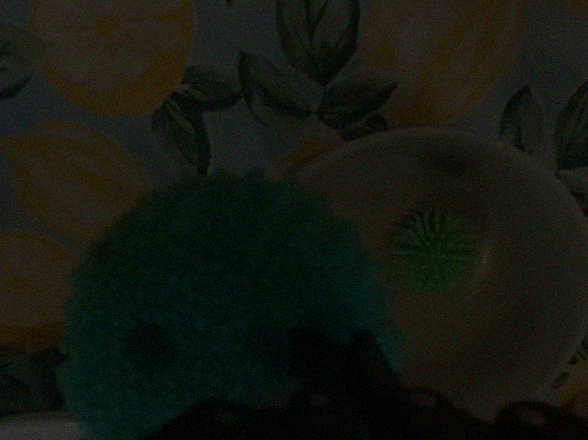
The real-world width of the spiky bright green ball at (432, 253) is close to 4.3 cm.
